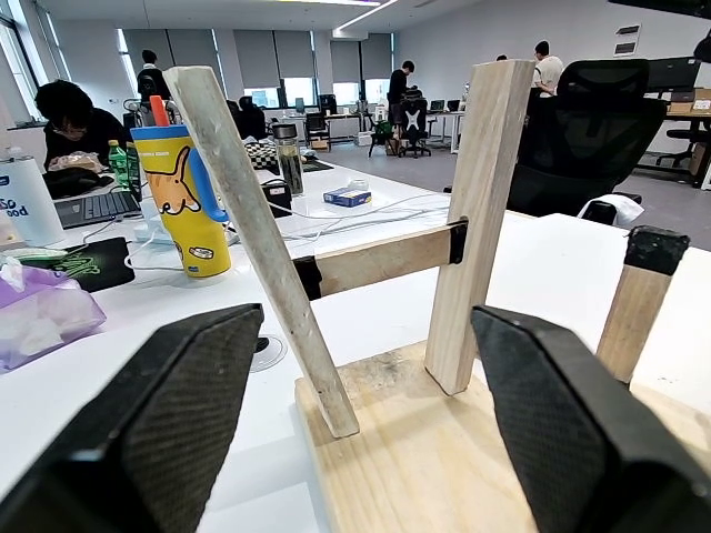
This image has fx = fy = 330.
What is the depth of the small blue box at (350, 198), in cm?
86.1
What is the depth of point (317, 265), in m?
0.192
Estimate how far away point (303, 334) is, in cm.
19.0
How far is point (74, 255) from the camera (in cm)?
61.9
